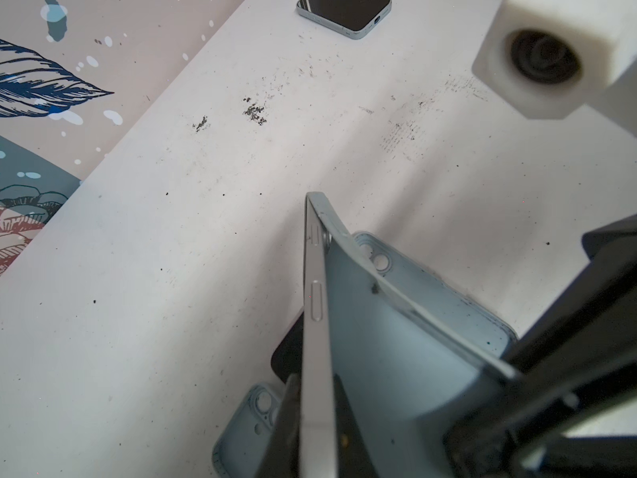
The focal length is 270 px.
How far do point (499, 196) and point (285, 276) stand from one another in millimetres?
214

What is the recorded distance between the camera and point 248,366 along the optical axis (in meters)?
0.255

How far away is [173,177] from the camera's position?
15.00 inches

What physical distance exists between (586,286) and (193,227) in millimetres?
351

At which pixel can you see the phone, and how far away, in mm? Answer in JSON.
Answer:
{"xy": [315, 314], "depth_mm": 90}

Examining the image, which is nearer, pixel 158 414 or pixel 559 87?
pixel 559 87

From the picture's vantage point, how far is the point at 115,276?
13.52 inches

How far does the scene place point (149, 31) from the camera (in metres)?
0.433

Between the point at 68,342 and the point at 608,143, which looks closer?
the point at 608,143

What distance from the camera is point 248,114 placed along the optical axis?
38.5 cm

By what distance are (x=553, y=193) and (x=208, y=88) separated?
0.477 m

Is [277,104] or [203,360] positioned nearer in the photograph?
[203,360]

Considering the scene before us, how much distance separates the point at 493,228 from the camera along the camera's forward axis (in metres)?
0.241

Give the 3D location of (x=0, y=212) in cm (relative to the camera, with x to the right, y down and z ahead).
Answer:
(-48.0, -3.8, 39.2)

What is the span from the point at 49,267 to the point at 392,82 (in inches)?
21.10

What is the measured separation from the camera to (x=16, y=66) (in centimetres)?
34.4

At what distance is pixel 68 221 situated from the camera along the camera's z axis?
0.411 m

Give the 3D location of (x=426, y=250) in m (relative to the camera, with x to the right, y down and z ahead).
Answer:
(0.098, 0.010, 0.250)
